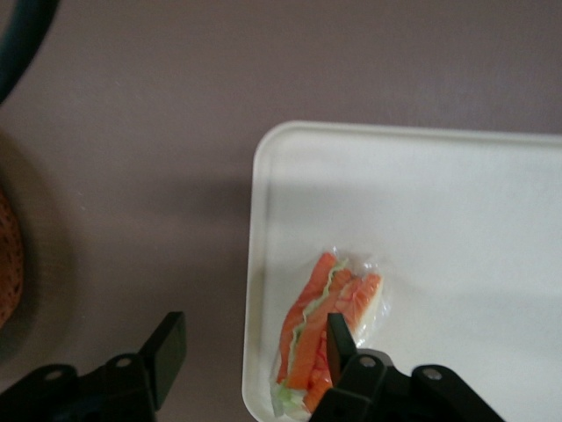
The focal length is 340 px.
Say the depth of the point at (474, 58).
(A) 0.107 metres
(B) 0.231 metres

B

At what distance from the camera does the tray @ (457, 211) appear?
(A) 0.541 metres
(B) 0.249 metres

B

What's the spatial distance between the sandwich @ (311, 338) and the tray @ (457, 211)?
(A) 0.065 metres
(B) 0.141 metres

B

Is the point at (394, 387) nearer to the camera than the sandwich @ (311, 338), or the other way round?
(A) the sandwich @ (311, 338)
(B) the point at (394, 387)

B

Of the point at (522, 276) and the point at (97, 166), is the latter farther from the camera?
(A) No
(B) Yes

B

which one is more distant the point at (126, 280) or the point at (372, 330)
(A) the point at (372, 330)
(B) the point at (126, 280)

B

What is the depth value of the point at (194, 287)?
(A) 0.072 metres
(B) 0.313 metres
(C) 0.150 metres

B

